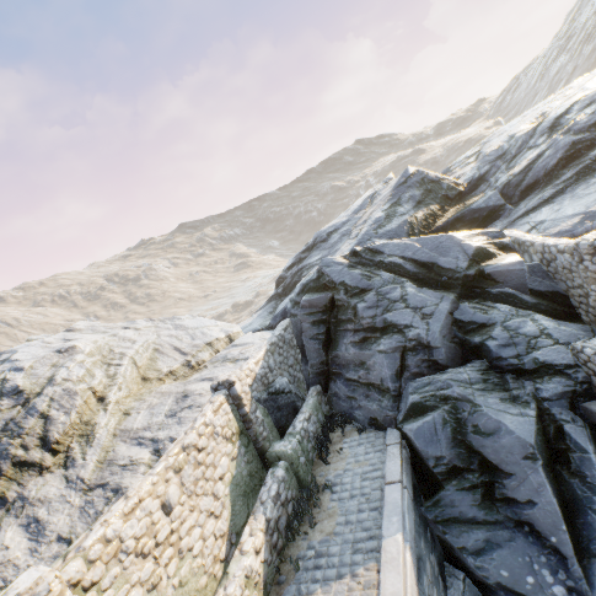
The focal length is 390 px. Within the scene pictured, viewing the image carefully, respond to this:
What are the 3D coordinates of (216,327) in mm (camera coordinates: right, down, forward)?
(-4122, 1487, 19521)

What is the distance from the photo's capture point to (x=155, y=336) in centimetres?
1913

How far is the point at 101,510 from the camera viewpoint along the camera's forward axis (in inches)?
334

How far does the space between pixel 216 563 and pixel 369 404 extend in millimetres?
5671

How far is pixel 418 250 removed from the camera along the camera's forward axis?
12.3 metres

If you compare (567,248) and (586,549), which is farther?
(567,248)

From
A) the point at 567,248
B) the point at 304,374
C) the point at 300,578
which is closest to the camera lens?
the point at 300,578

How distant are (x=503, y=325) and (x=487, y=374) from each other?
1378 mm

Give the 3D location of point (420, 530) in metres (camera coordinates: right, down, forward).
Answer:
(2.56, 4.91, 8.54)

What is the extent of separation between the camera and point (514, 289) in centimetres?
1089

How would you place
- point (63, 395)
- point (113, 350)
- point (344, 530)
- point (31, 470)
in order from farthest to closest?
1. point (113, 350)
2. point (63, 395)
3. point (31, 470)
4. point (344, 530)

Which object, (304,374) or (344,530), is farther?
(304,374)

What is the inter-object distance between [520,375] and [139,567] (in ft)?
28.4

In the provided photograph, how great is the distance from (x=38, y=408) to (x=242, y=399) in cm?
709

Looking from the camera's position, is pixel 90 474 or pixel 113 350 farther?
pixel 113 350

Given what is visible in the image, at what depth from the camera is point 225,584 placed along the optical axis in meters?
6.59

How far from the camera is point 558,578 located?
26.8 ft

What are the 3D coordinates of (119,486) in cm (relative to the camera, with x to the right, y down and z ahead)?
(-426, 448, 912)

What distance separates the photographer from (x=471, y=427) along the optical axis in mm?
9045

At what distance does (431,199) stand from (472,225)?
2.42m

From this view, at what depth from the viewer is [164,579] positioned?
6.21 metres

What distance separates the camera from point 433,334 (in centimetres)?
1009

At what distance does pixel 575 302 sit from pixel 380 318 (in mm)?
4695
